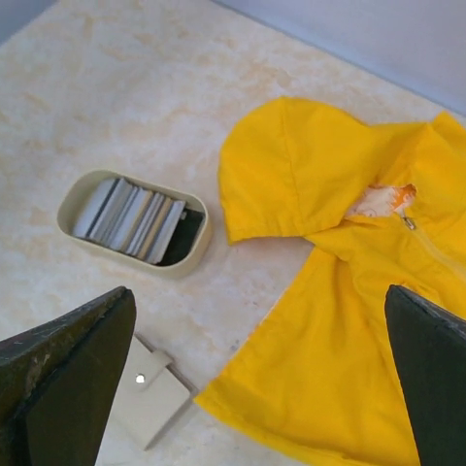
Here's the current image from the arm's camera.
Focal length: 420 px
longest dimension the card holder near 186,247 194 millimeters
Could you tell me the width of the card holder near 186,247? 110 millimeters
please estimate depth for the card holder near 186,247 513 millimeters
